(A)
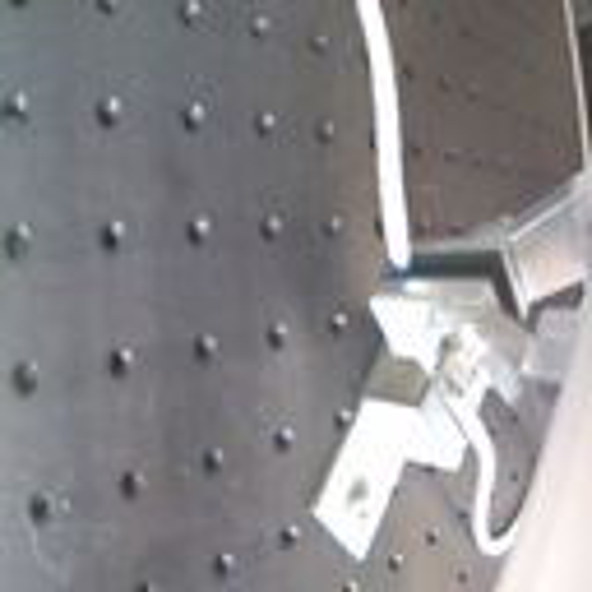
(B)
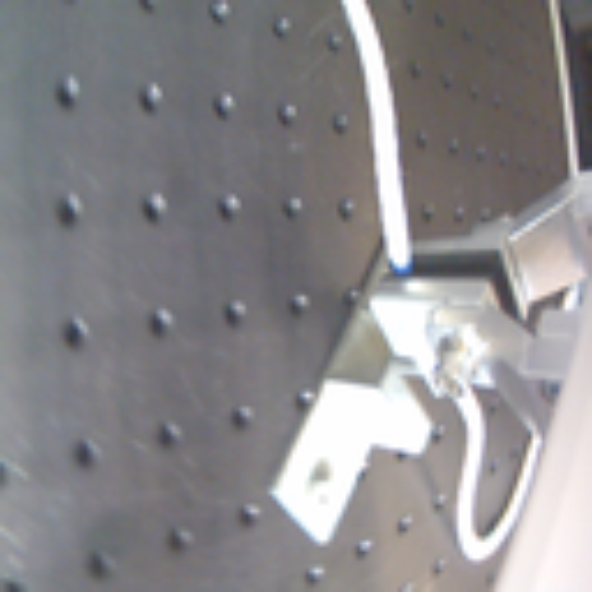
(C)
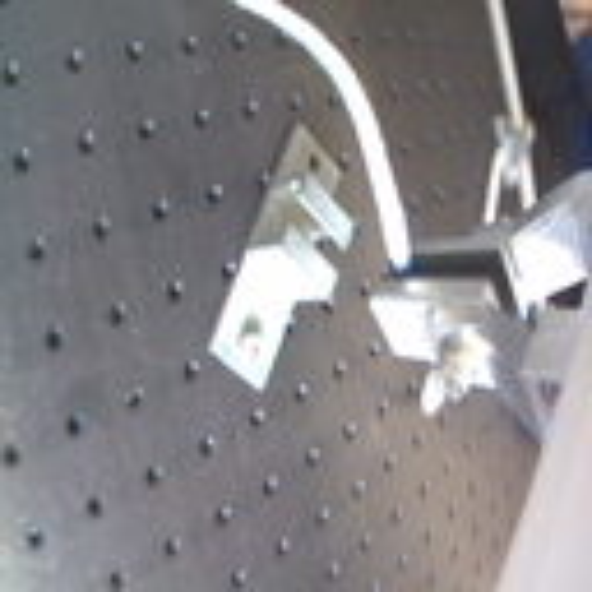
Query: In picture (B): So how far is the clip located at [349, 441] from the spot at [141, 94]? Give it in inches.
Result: 4.4 inches.
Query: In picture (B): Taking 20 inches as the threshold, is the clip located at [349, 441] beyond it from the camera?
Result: Nope.
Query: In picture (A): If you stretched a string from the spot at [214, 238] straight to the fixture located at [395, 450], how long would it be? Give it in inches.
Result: 3.6 inches.
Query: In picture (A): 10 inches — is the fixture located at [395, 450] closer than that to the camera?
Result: Yep.
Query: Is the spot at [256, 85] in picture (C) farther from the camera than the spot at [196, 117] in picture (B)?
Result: Yep.
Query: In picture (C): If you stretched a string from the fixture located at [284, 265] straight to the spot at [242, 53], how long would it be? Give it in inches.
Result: 3.0 inches.
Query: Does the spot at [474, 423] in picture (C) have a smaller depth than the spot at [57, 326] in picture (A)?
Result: Nope.
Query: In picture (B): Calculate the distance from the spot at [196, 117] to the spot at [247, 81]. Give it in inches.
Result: 0.9 inches.
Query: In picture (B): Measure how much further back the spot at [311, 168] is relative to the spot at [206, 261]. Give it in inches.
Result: 1.0 inches.
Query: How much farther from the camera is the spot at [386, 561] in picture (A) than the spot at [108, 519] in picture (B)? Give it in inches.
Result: 2.1 inches.
